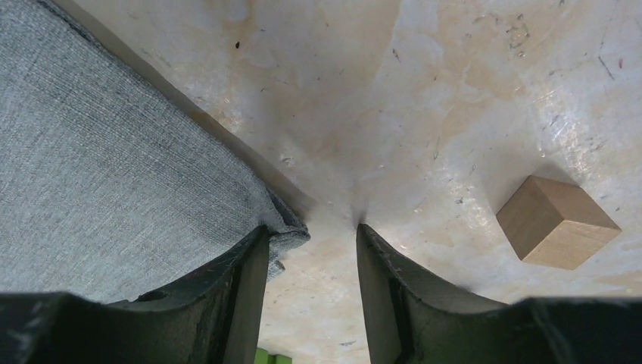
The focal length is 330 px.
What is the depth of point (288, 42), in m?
0.097
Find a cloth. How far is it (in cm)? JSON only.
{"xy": [132, 199], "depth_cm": 13.5}
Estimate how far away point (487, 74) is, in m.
0.104
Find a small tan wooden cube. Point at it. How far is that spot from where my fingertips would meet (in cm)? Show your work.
Where the fingertips would meet: at (312, 229), depth: about 14.9 cm
Small tan wooden cube: at (558, 227), depth: about 11.5 cm
Forward = object depth - fingertip depth = 11.5 - 14.9 = -3.4 cm
Right of the fingertips: about 8.8 cm
Down from the fingertips: about -0.5 cm
Straight-line distance = sqrt(forward^2 + right^2 + down^2) = sqrt((-3.4)^2 + 8.8^2 + (-0.5)^2) = 9.4 cm
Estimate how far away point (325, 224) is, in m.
0.149
